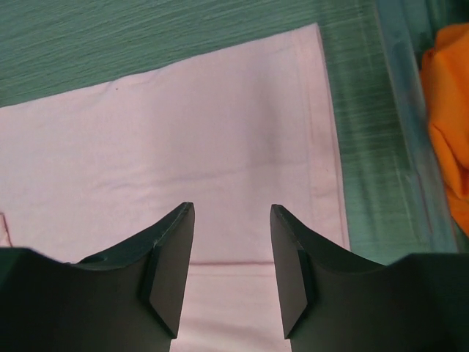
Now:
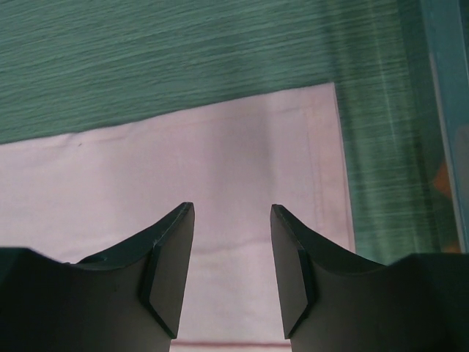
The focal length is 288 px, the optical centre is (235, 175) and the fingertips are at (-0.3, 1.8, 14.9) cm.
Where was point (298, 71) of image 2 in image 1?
[289, 19]
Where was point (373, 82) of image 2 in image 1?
[351, 22]
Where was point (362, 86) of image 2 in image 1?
[342, 26]
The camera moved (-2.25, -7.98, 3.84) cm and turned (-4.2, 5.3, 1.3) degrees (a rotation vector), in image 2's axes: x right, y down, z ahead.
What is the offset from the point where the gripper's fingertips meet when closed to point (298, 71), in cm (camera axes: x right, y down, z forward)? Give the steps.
Same point in image 1: (289, 19)
Lens distortion: small
Corrected for the turn = (289, 19) rotated by (4.2, -5.3, -1.3) degrees = (260, -8)
Parallax in y = -8 − 71 = -79 px
Pixels from centre = -8 − 175 = -183 px
Depth = (focal length × move down − pixels from centre × move ahead) ÷ parallax = (288 × (-7.98) − (-183) × 3.84) ÷ (-79) = (-2298.24 − (-702.72)) ÷ (-79) = -1595.52 ÷ (-79) = 20.2 cm
Right of the camera = (x − centre x) × depth ÷ focal length = (298 − 235) × 20.2 ÷ 288 = 4.4 cm
Down from the camera = (y − centre y) × depth ÷ focal length = (71 − 175) × 20.2 ÷ 288 = -7.3 cm
From the fingertips = (right, down, depth) − fingertips = (4.4, -7.3, 20.2) − (-0.3, 1.8, 14.9) = (4.7, -9.1, 5.3) cm
If I closed now, would that point be between the fingertips? no
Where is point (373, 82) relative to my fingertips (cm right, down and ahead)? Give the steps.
Same point in image 1: (351, 22)
Lens distortion: small
Corrected for the turn = (351, 22) rotated by (4.2, -5.3, -1.3) degrees = (322, -3)
Parallax in y = -3 − 82 = -85 px
Pixels from centre = -3 − 175 = -178 px
Depth = (focal length × move down − pixels from centre × move ahead) ÷ parallax = (288 × (-7.98) − (-178) × 3.84) ÷ (-85) = (-2298.24 − (-683.52)) ÷ (-85) = -1614.72 ÷ (-85) = 19.0 cm
Right of the camera = (x − centre x) × depth ÷ focal length = (373 − 235) × 19.0 ÷ 288 = 9.1 cm
Down from the camera = (y − centre y) × depth ÷ focal length = (82 − 175) × 19.0 ÷ 288 = -6.1 cm
From the fingertips = (right, down, depth) − fingertips = (9.1, -6.1, 19.0) − (-0.3, 1.8, 14.9) = (9.4, -7.9, 4.1) cm
If I closed now, would that point be between the fingertips? no
